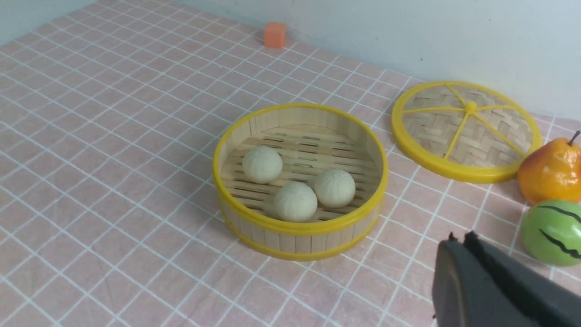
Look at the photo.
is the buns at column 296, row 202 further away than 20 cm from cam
Yes
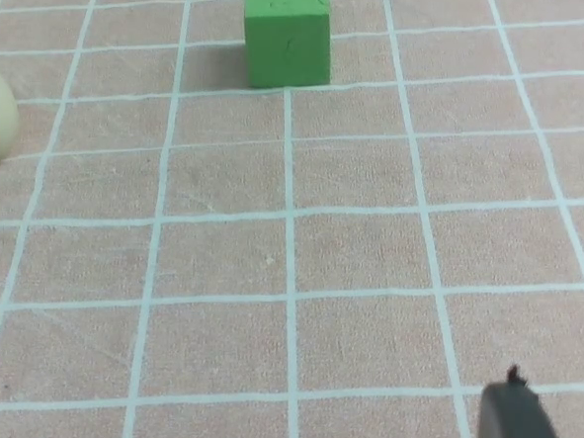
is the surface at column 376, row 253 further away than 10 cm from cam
Yes
